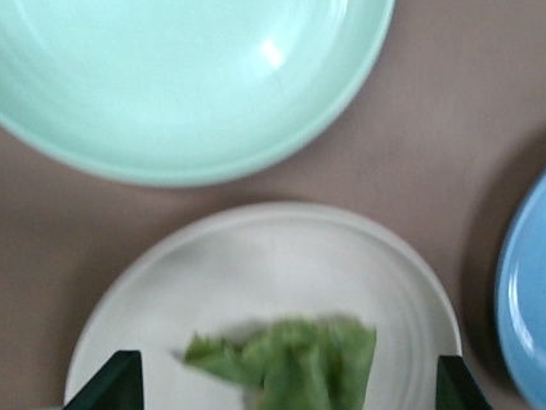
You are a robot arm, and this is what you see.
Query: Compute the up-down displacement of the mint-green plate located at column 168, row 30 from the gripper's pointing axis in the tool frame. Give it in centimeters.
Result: Move 12.7 cm up.
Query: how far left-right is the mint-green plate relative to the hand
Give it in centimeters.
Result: Roughly 5.8 cm left.
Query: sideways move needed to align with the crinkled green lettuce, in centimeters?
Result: My estimate is 0.3 cm right.
